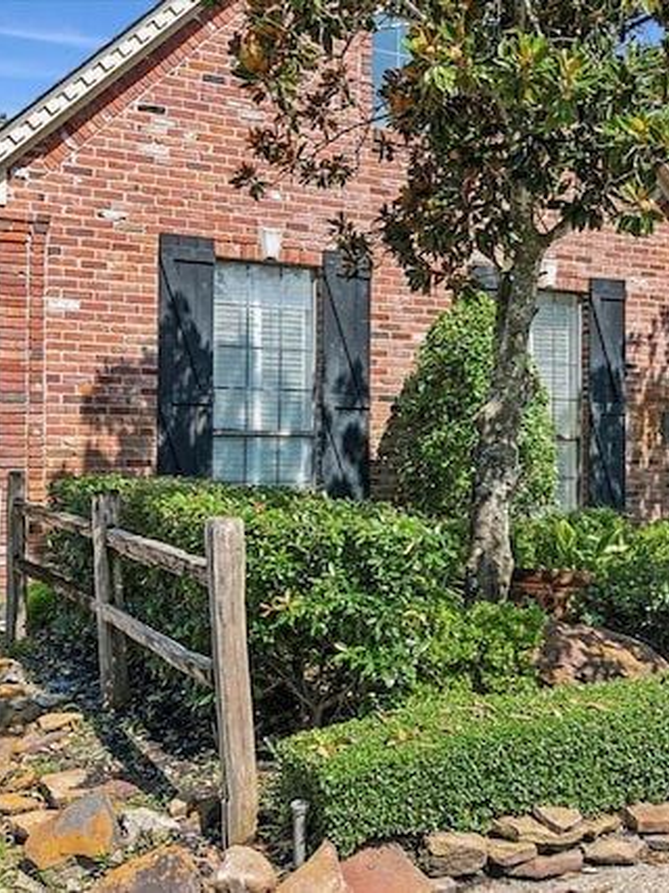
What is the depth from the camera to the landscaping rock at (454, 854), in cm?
386.7
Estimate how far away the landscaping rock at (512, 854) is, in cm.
393.8
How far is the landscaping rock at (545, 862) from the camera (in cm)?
394.3
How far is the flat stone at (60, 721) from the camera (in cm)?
551.2
